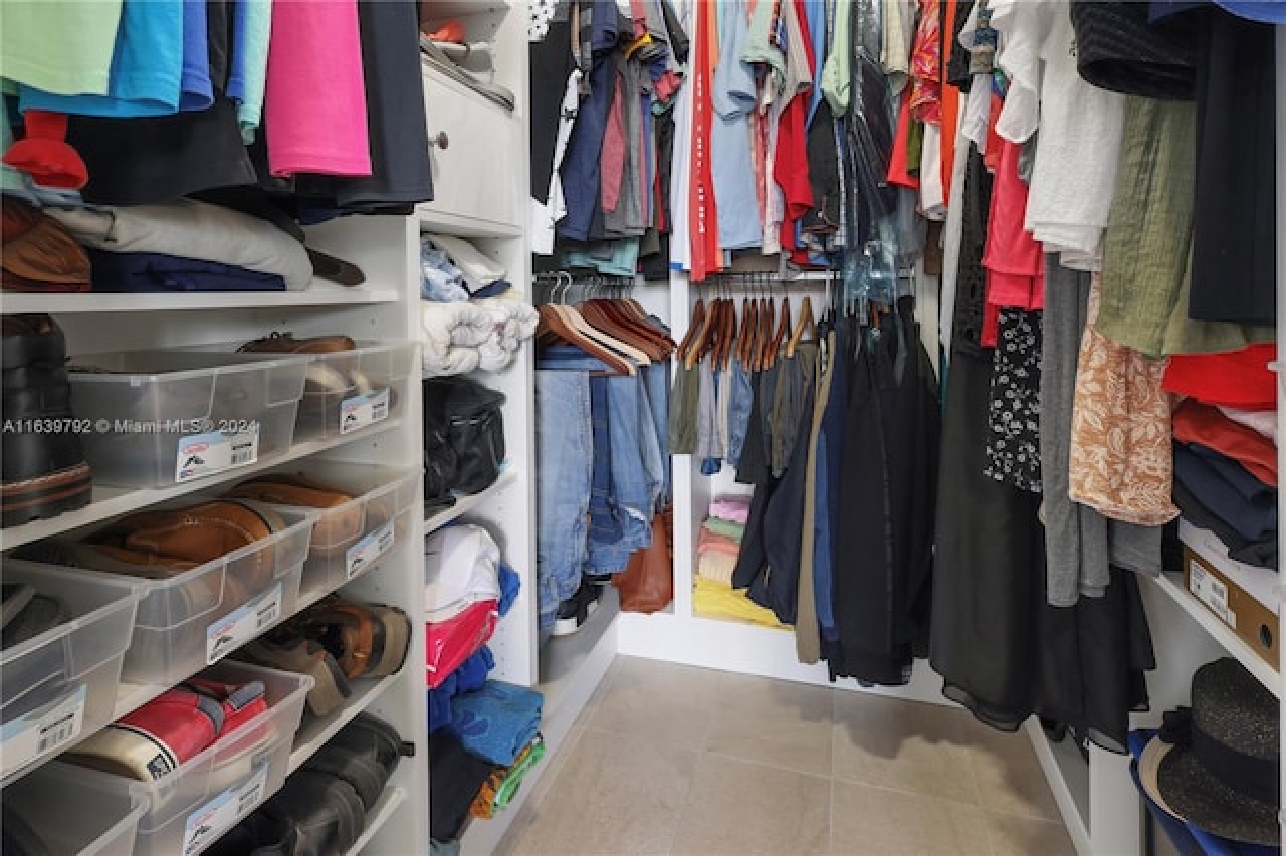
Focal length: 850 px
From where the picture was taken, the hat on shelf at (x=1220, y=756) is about 39.3 inches away.
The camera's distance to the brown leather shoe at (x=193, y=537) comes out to 35.1 inches.
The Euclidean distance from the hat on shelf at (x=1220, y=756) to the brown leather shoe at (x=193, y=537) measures 46.8 inches.
